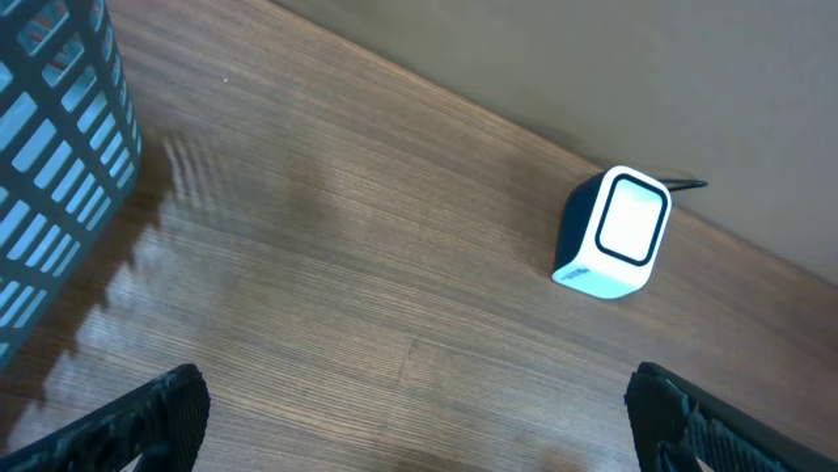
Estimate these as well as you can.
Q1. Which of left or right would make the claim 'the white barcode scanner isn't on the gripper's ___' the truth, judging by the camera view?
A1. left

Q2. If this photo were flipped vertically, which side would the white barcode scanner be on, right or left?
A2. right

